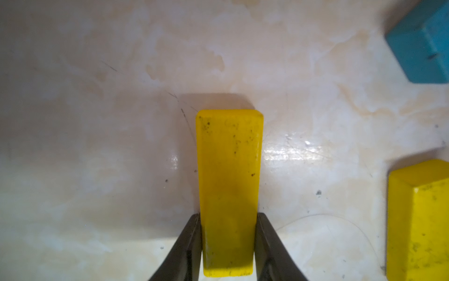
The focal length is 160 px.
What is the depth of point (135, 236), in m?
0.100
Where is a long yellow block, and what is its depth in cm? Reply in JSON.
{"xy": [228, 130], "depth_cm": 6.8}
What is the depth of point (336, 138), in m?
0.088
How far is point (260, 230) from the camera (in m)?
0.079
